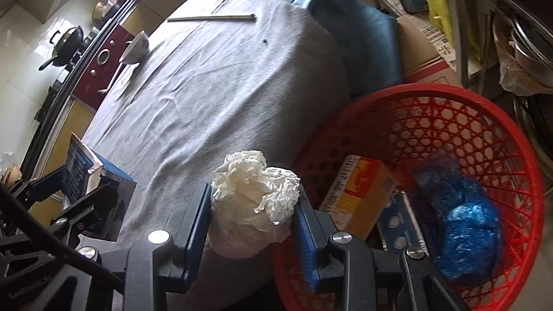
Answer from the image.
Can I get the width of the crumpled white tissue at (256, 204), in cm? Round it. 4
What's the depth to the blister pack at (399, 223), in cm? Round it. 20
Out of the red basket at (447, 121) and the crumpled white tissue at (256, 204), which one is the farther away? red basket
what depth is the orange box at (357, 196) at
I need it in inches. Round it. 8
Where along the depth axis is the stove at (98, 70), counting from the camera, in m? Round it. 1.05
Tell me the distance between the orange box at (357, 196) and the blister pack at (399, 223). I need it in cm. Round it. 6
